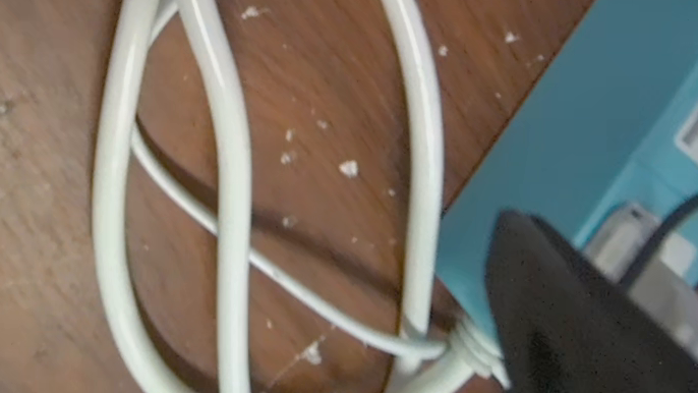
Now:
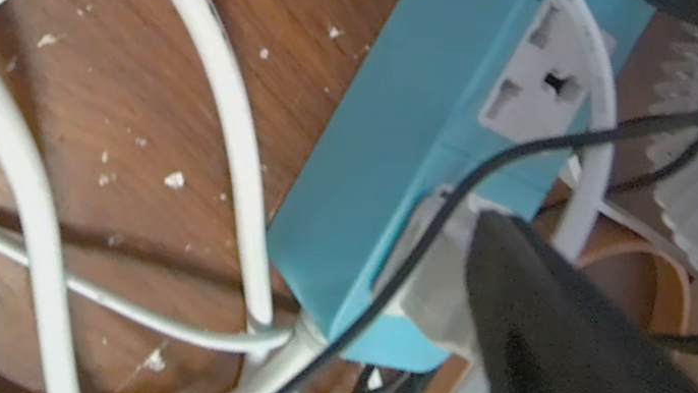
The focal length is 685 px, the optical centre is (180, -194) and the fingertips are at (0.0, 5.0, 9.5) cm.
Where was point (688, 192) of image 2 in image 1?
out of view
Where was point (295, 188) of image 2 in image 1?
[464, 192]
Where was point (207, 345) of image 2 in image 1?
[367, 341]
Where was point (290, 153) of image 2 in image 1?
[458, 155]
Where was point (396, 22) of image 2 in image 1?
[581, 35]
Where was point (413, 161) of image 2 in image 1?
[605, 176]
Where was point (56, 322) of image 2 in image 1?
[236, 295]
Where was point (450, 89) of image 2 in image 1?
[647, 107]
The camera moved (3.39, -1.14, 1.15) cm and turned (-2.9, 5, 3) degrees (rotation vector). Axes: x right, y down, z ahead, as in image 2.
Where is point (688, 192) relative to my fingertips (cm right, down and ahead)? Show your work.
In image 1: out of view, so can't triangulate
Depth ≈ 18.3 cm
Right of the camera ≈ 13.6 cm
Down from the camera ≈ 9.7 cm
Offset = (right, down, depth) − fingertips = (13.6, 9.7, 18.3) − (0.0, 5.0, 9.5) = (13.6, 4.7, 8.8) cm
Would closing now pinch that exact spot? no
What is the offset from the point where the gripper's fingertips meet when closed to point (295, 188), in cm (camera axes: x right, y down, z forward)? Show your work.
In image 1: (464, 192)
Lens distortion: small
With the camera's turn undone = (464, 192) rotated by (2.9, -5, -3) degrees = (408, 123)
Parallax in x = 408 − 295 = 113 px
Pixels from centre = 408 − 180 = 228 px
Depth = (focal length × move right − pixels from centre × move ahead) ÷ parallax = (685 × 3.39 − 228 × 1.15) ÷ 113 = (2322.15 − 262.2) ÷ 113 = 2059.95 ÷ 113 = 18.2 cm
Right of the camera ≈ 3.1 cm
Down from the camera ≈ 9.5 cm
Offset = (right, down, depth) − fingertips = (3.1, 9.5, 18.2) − (0.0, 5.0, 9.5) = (3.1, 4.5, 8.7) cm
Would closing now pinch that exact spot? no
